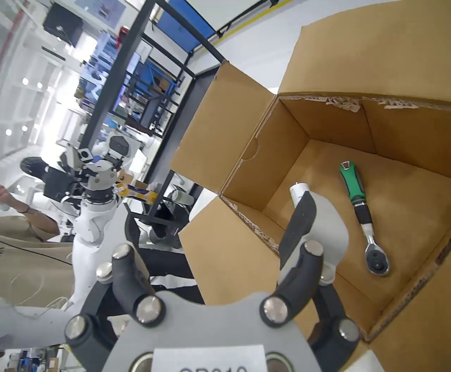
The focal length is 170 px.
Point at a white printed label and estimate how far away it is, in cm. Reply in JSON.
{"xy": [235, 358], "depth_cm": 4.9}
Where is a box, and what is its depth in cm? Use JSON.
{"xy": [365, 92], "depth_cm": 19.5}
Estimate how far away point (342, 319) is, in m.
0.064
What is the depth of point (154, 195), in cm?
77.2
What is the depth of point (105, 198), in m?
0.410
